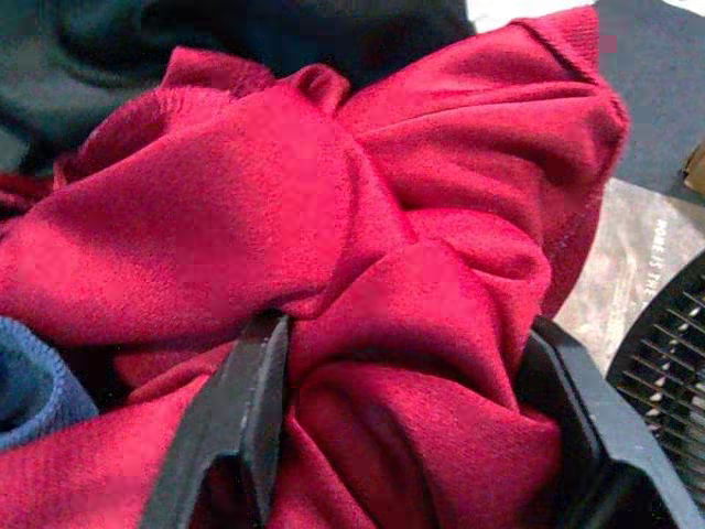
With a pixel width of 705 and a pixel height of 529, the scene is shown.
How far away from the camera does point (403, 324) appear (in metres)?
0.08

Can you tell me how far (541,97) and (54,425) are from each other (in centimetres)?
11.8

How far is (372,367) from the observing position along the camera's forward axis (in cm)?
8.1

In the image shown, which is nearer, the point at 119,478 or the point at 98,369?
the point at 119,478

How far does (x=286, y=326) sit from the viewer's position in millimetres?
91

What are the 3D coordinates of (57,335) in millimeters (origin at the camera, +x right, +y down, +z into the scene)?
(-61, 15, 93)

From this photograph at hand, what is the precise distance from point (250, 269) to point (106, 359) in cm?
3.9

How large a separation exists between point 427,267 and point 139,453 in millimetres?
60

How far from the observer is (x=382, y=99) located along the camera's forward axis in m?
0.11

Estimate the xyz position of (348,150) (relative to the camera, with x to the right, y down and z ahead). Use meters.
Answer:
(-0.001, -0.024, 0.096)

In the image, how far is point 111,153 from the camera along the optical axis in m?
0.11

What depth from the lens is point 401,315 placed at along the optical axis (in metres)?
0.08

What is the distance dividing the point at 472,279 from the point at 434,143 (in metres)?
0.04

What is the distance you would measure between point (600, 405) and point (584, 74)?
0.07 m

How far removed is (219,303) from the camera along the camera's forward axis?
0.304 feet

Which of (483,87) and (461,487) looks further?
(483,87)

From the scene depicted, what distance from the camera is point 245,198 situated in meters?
0.09

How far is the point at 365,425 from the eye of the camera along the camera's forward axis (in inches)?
3.12

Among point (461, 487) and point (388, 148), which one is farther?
point (388, 148)

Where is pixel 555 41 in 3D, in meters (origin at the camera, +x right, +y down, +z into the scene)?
(0.045, -0.049, 0.099)

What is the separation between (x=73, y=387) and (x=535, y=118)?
0.358ft
